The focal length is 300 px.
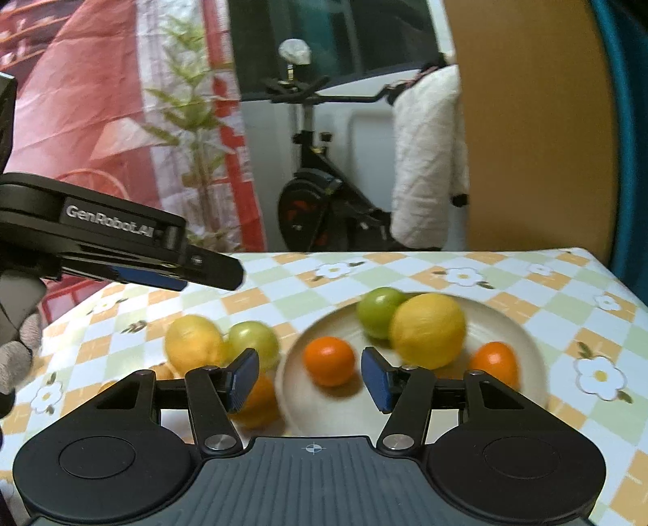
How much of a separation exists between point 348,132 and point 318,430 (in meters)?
1.461

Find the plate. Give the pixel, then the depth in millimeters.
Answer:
[526, 335], 191 millimeters

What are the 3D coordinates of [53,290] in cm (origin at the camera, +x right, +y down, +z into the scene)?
(-85.4, 2.4, 73.2)

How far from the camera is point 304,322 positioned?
31.9 centimetres

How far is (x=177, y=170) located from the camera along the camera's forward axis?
952 millimetres

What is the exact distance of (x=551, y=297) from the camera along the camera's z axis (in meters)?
0.268

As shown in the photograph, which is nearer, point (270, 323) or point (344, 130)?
point (270, 323)

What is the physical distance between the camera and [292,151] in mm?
1596

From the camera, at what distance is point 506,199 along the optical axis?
18.63 inches

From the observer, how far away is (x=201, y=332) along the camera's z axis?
23.9cm

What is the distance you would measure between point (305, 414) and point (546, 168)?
54.7 centimetres

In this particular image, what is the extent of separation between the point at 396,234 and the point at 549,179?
470mm

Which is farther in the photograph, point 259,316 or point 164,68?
point 164,68

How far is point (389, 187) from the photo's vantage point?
132.5 centimetres

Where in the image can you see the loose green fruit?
[252, 341]

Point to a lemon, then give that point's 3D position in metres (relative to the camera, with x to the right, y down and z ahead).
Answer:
[194,341], at (-0.096, 0.048, 0.233)

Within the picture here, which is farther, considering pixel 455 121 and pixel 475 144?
pixel 455 121

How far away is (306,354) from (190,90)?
1.095 metres

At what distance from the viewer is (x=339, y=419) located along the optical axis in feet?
0.628

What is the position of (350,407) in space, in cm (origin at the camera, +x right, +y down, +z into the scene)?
(2.8, 8.7, 20.0)
